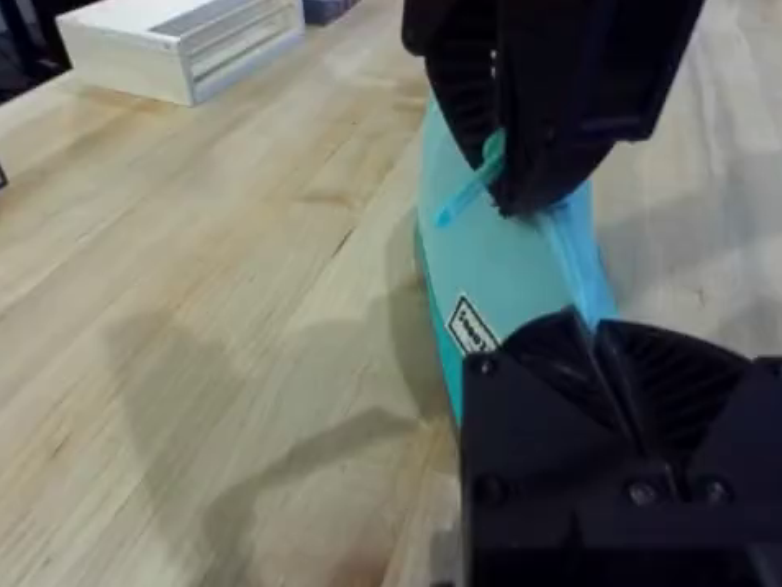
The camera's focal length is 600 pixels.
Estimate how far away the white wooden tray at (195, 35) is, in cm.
54.4
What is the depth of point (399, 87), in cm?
60.9
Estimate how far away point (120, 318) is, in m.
0.310
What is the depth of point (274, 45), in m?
0.616
